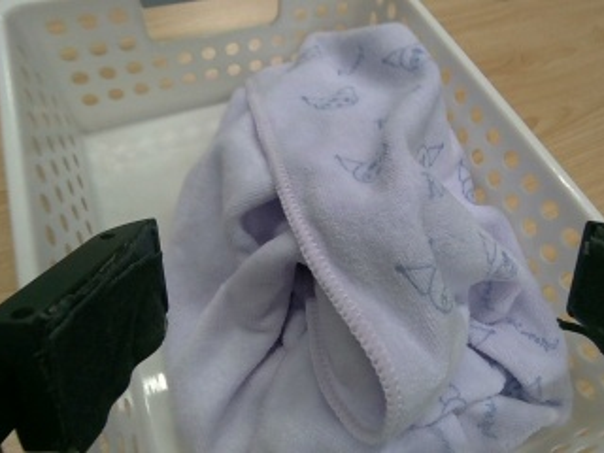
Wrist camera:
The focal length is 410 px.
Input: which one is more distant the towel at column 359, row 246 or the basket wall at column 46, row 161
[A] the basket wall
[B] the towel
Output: [A]
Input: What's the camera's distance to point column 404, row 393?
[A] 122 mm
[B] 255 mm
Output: [A]
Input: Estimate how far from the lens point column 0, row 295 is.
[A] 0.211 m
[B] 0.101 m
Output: [A]
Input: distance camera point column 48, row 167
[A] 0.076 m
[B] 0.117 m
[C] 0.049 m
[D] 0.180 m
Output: [D]
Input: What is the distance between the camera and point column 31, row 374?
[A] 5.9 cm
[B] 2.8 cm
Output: [A]
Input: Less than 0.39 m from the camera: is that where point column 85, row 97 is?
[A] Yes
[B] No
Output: [A]
